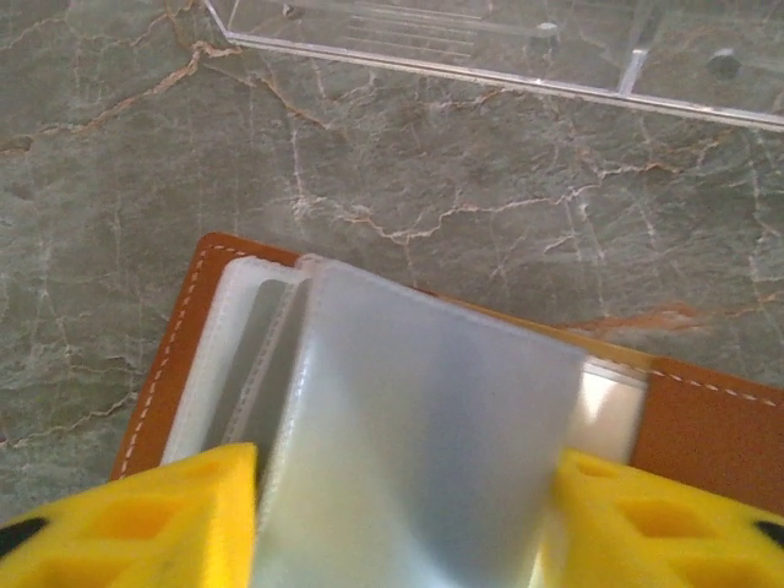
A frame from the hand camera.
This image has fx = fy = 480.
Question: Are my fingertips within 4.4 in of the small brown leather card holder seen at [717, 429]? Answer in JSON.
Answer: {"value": true}

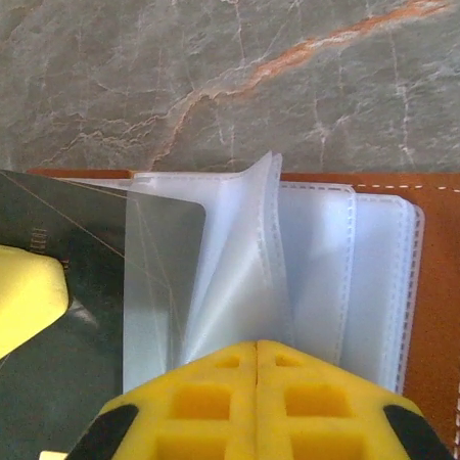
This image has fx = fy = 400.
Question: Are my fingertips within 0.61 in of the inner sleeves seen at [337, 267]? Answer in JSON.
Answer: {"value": false}

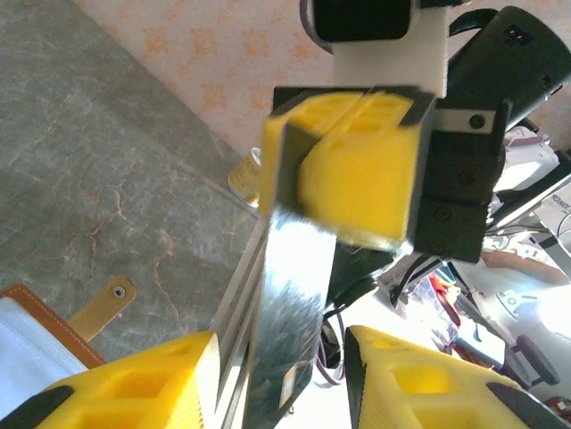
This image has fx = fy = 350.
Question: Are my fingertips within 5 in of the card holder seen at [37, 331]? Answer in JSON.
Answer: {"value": false}

